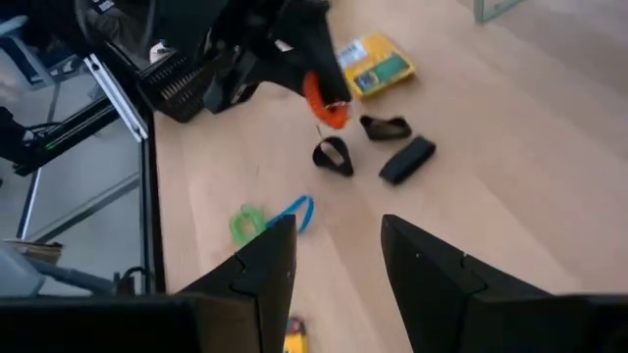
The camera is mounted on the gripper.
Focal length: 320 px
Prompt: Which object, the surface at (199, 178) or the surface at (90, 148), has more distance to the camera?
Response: I think the surface at (90, 148).

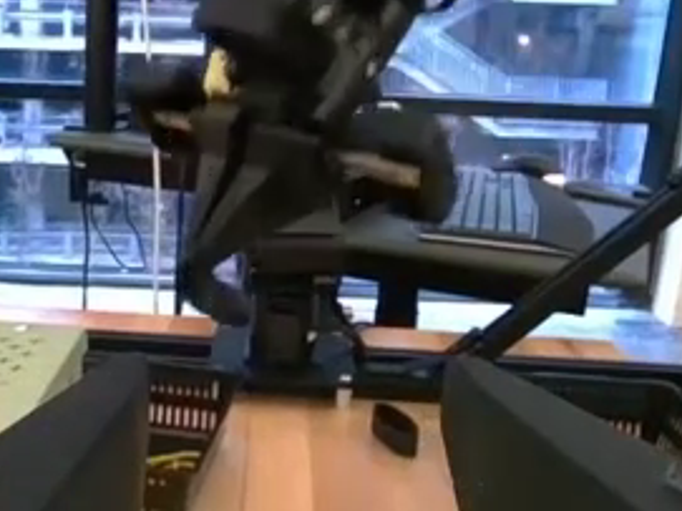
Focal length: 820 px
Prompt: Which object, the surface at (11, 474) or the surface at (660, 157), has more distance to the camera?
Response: I think the surface at (660, 157).

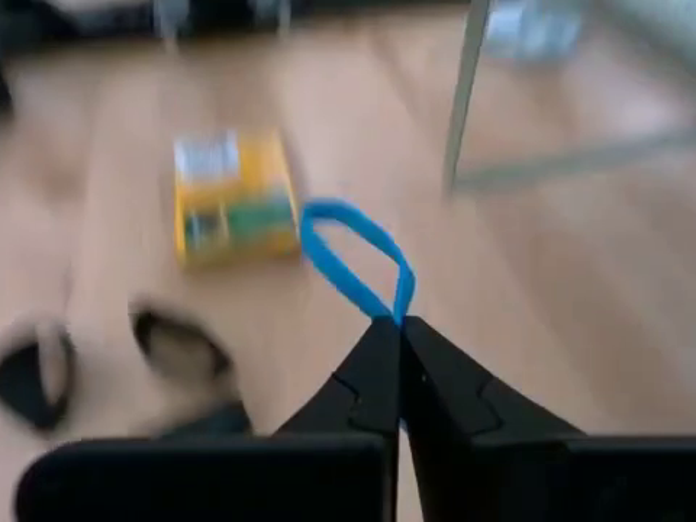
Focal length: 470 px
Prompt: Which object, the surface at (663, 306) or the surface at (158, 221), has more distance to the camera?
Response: I think the surface at (158, 221).

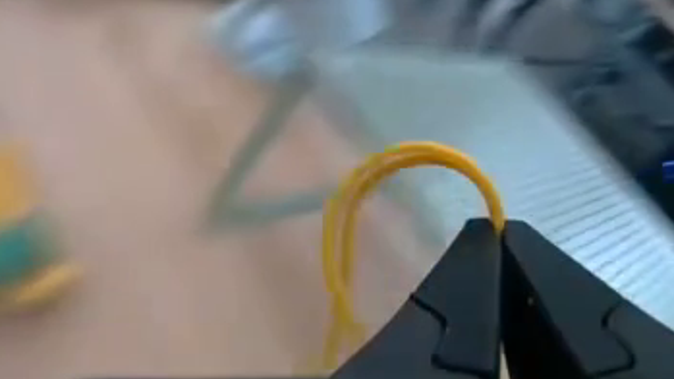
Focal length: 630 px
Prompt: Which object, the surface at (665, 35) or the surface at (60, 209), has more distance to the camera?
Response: I think the surface at (665, 35).

